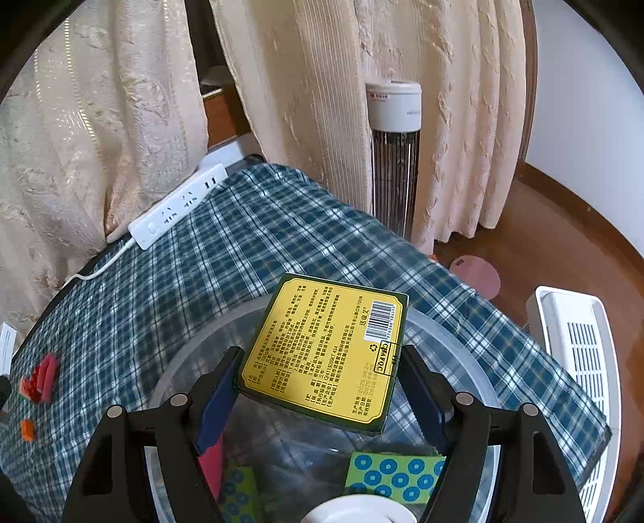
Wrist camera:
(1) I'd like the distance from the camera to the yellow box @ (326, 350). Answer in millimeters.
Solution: 99 millimeters
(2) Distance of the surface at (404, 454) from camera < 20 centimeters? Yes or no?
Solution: Yes
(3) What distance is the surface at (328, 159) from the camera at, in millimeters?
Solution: 423 millimeters
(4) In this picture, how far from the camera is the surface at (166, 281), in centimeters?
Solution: 25.0 centimeters
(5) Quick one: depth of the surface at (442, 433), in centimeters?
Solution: 6.2 centimeters
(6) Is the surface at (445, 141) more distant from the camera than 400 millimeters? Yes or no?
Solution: Yes
